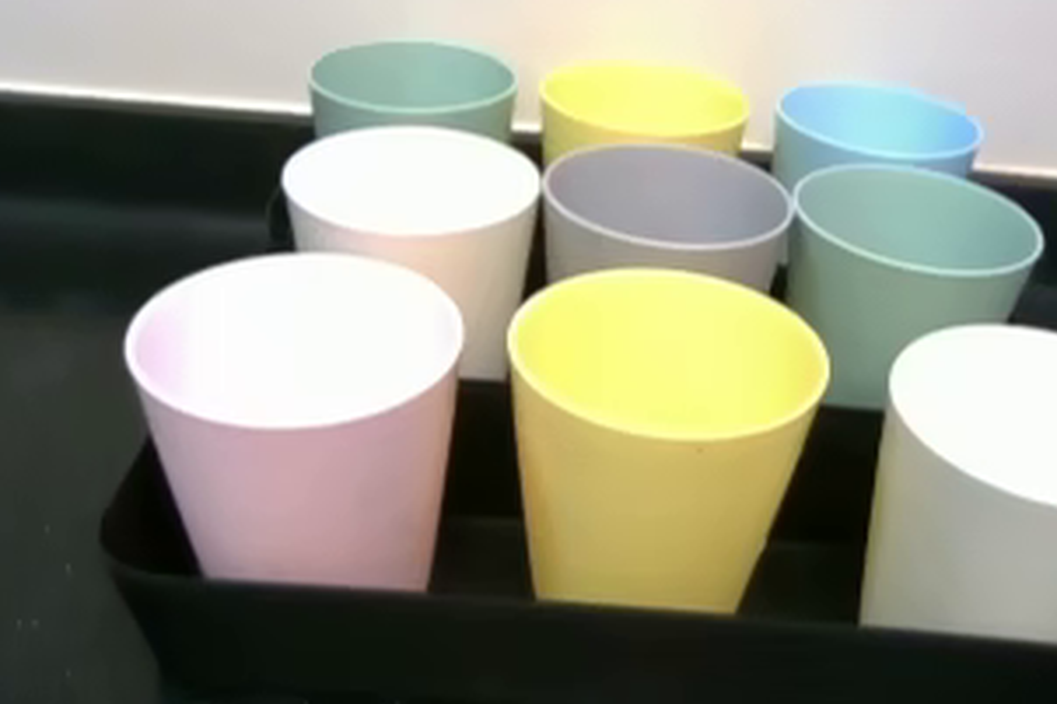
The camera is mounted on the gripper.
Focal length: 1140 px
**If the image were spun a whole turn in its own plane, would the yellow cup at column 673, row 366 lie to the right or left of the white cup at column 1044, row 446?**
left

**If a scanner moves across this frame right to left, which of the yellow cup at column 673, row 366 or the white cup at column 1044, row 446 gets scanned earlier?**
the white cup

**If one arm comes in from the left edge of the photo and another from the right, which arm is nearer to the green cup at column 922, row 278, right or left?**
right

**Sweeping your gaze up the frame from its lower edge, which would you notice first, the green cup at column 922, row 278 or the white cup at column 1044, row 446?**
the white cup

